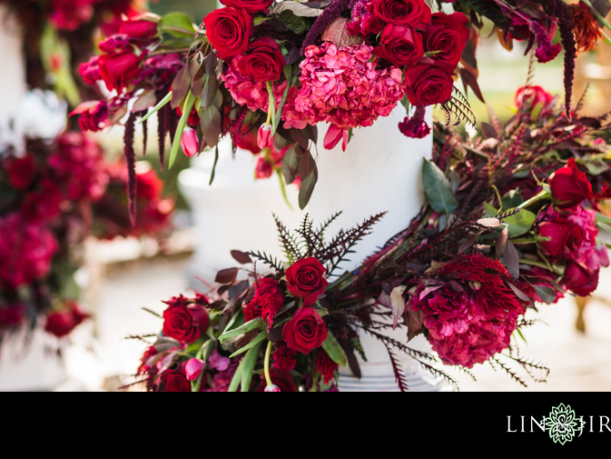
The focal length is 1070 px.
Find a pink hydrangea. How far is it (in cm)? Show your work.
Location: (468, 310)
Edge pixels: (460, 364), (477, 252)
Span in the image = sqrt((477 - 460)**2 + (364 - 252)**2) = 113 px
Physical span ~ 12.3 cm
Distance from the camera = focal length * physical span / span in the image = 1070 * 12.3 / 113 = 116.5 cm
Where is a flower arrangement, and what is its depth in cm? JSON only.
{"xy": [365, 32], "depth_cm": 110.2}
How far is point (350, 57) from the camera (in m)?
1.080
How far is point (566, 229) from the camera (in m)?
1.226
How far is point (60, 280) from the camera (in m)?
2.200
